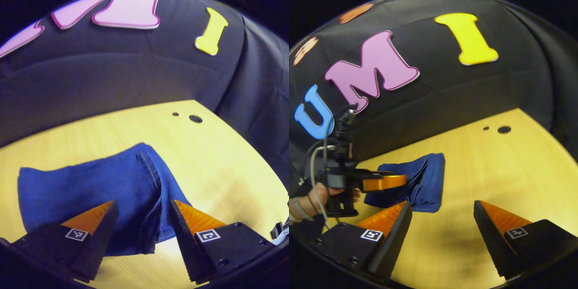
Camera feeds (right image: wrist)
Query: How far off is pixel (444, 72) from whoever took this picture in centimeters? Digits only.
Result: 40.8
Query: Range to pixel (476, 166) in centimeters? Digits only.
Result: 37.7
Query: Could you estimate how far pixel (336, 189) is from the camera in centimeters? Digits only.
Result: 19.1
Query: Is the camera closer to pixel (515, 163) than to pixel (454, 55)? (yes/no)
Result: yes
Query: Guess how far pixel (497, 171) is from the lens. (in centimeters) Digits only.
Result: 32.0
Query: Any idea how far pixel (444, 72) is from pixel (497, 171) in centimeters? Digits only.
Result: 42.4
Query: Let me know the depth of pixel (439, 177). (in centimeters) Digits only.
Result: 39.8
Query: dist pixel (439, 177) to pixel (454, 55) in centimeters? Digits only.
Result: 49.3
